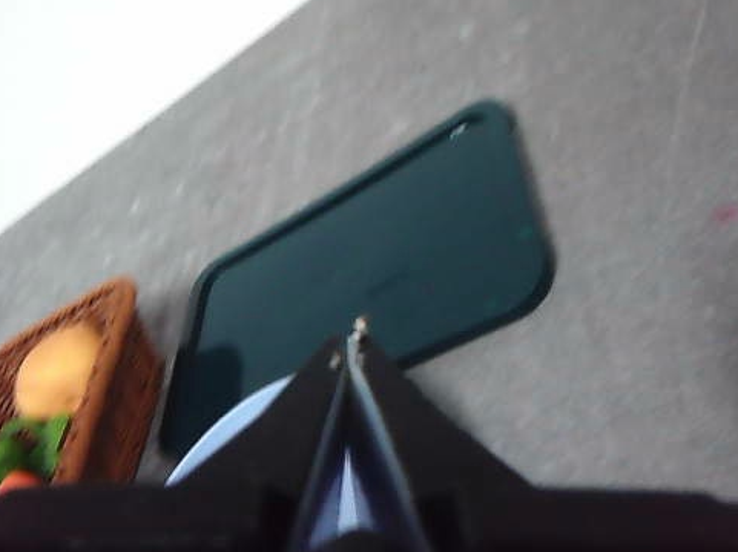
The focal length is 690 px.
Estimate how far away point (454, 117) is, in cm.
42.8
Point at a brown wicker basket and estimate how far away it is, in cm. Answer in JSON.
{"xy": [102, 446], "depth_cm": 39.9}
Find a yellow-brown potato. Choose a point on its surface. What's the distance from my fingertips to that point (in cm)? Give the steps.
Where the fingertips would meet: pixel (353, 384), depth: about 12.3 cm
Yellow-brown potato: pixel (54, 373), depth: about 43.9 cm
Forward = object depth - fingertip depth = 43.9 - 12.3 = 31.6 cm
Right of the fingertips: about -18.7 cm
Down from the fingertips: about 6.8 cm
Straight-line distance = sqrt(forward^2 + right^2 + down^2) = sqrt(31.6^2 + (-18.7)^2 + 6.8^2) = 37.3 cm
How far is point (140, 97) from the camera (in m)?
0.866
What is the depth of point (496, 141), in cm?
39.2
